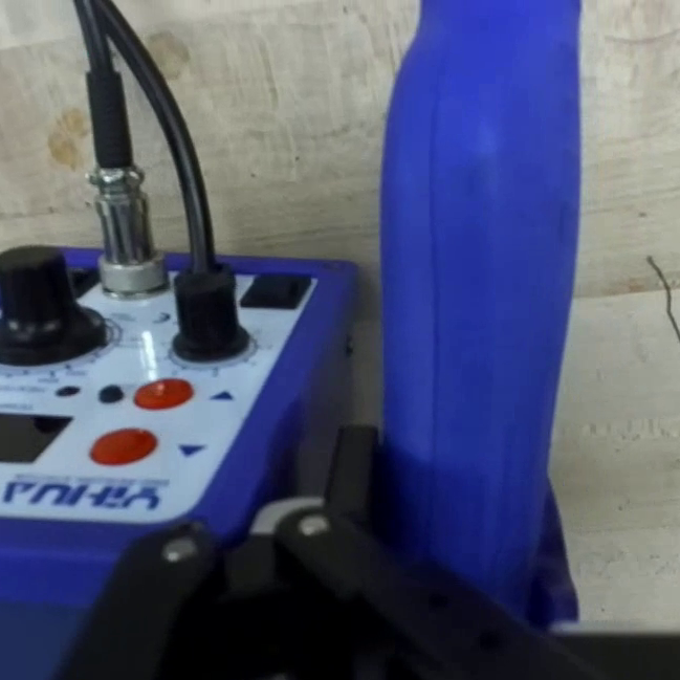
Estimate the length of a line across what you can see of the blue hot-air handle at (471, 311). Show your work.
Real size ≈ 3.5 cm
Edge pixels: (381, 311), (569, 313)
Apparent size = √((569 − 381)² + (313 − 311)²) = 188 px
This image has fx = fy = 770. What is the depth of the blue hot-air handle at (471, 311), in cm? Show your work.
Depth = focal length × real size ÷ apparent size = 770 × 3.5 ÷ 188 = 14.3 cm
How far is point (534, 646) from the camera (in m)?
0.08
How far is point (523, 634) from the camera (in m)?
0.09
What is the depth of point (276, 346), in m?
0.18
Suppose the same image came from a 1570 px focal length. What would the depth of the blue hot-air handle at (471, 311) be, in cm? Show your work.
Depth = focal length × real size ÷ apparent size = 1570 × 3.5 ÷ 188 = 29.2 cm
